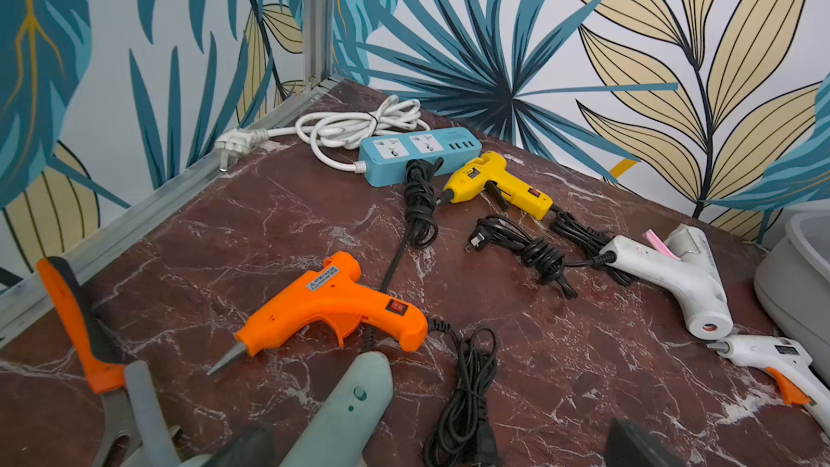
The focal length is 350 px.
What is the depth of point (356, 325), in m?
0.269
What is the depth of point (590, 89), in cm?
51.2
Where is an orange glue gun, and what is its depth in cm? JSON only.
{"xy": [329, 305], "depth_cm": 26.7}
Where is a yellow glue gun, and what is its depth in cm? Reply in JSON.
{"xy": [498, 185], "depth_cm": 43.8}
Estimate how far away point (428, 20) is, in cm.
51.3
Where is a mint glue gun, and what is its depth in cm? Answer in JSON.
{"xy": [340, 430], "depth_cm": 21.2}
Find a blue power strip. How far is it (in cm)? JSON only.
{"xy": [423, 149], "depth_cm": 42.7}
